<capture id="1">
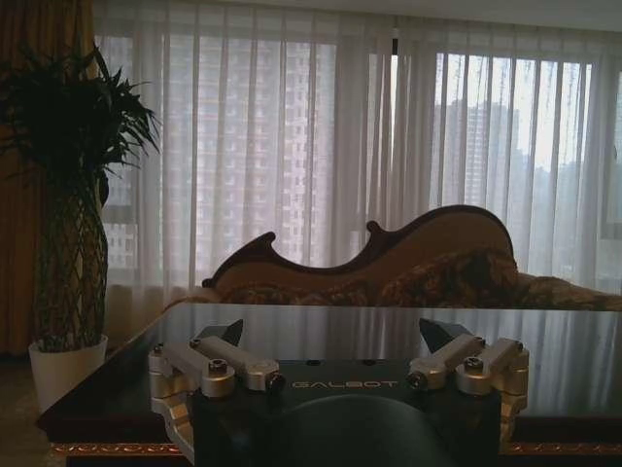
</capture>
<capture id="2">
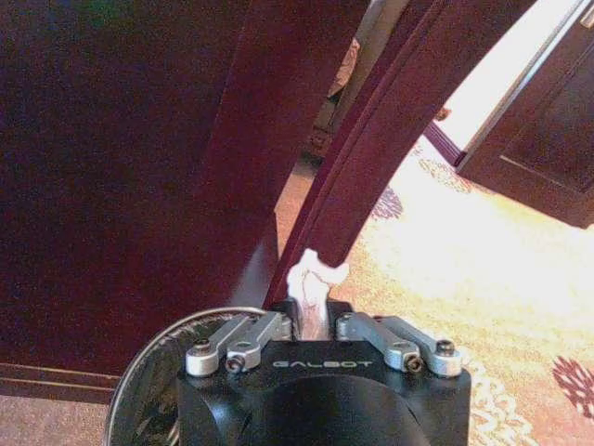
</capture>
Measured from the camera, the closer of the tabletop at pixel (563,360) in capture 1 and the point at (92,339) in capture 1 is the tabletop at pixel (563,360) in capture 1.
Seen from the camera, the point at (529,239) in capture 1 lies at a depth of 2.76 meters.
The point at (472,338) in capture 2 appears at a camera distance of 0.92 meters.
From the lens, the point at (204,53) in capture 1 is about 2.49 meters away.
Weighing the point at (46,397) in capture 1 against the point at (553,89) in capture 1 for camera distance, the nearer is the point at (46,397) in capture 1.
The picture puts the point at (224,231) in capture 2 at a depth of 0.74 meters.
